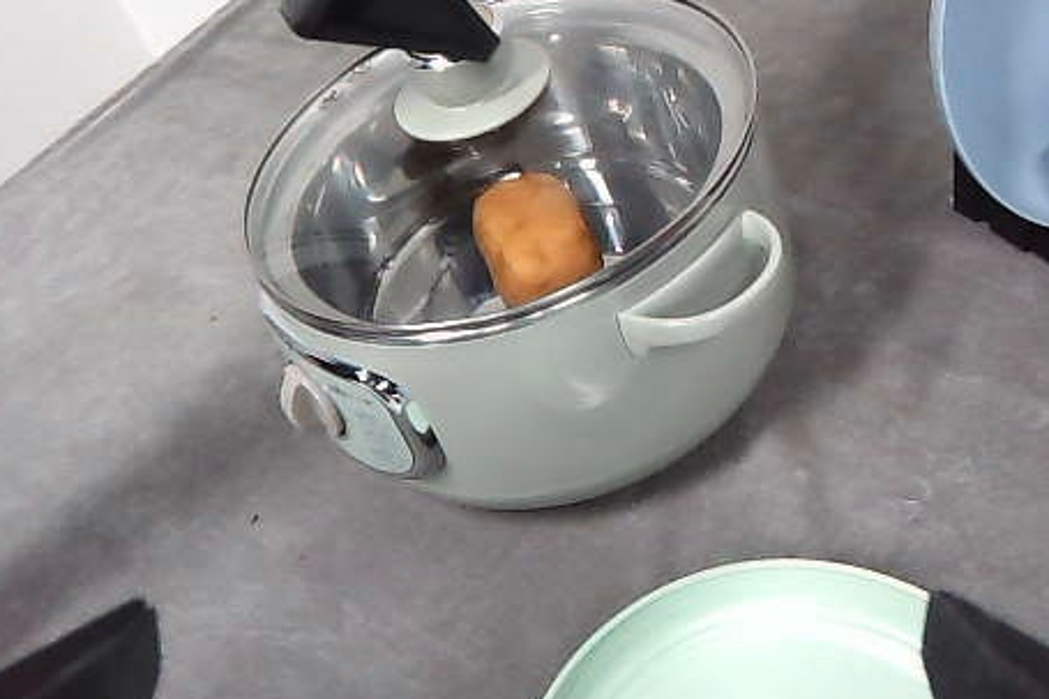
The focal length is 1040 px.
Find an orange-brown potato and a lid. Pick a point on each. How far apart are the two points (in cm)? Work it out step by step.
Orange-brown potato: at (533, 238), depth ≈ 48.4 cm
Lid: at (360, 238), depth ≈ 53.0 cm
Gap in the image plane ≈ 8.8 cm
Depth gap = 53.0 - 48.4 = 4.6 cm
Distance = √(gap in the image plane² + depth gap²) = √(8.8² + 4.6²) = 9.9 cm
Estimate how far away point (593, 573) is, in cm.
47.0
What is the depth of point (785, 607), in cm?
41.6
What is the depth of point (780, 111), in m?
0.648
